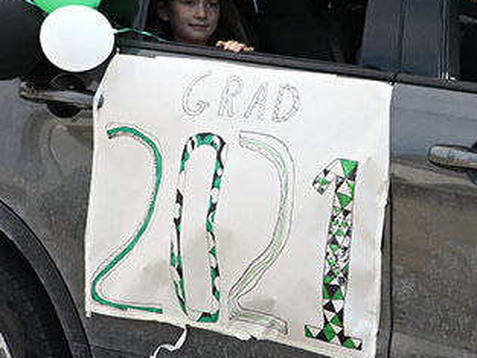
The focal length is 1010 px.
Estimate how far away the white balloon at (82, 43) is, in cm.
262.3
